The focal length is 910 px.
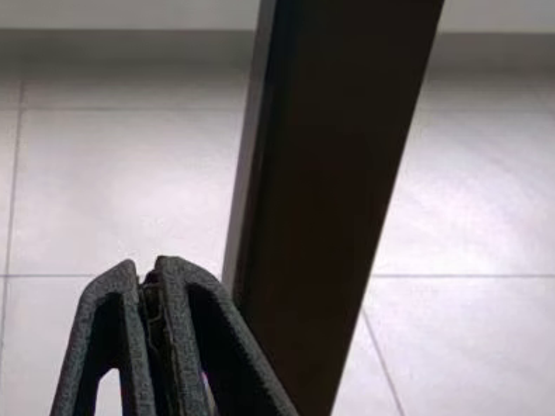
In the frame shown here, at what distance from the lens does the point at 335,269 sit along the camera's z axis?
613 millimetres

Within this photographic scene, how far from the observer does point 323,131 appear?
0.559 m

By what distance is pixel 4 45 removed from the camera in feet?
7.123

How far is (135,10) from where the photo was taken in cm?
215.7

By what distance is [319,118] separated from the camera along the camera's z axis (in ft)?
1.816

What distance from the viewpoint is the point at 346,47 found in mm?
529

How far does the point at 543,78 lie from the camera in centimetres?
229.4

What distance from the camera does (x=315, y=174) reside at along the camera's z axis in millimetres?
574
